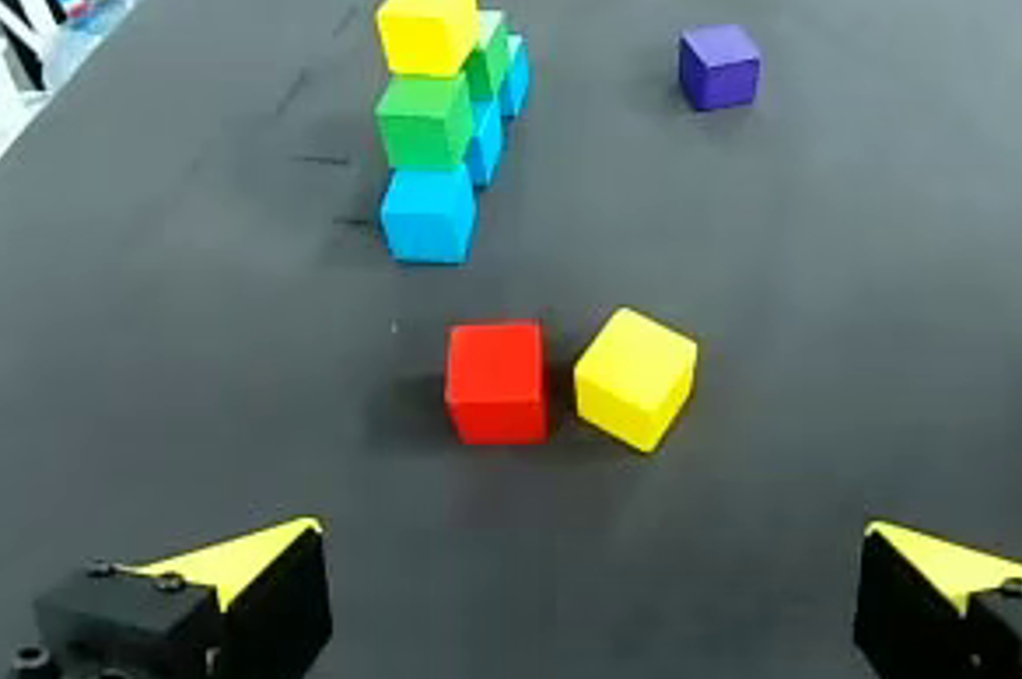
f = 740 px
Could you tell me the width of the green cube seen at (421, 110)? 3.6 centimeters
In this image, is the red cube seen at (498, 390) narrower than 4.8 centimeters? Return a boolean. true
